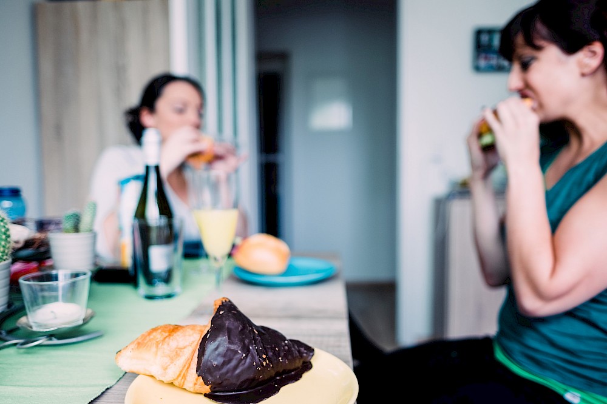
- Tell me the distance from the viewpoint to the bread roll at <263, 254>. Answer in cm. Number only.
= 98.3
- Depth estimate for the teal plate at <292, 273>, please. Answer in cm. Number only.
= 105.5
- The stemmed glass at <213, 212> — depth? Answer in cm. Number only.
= 92.7
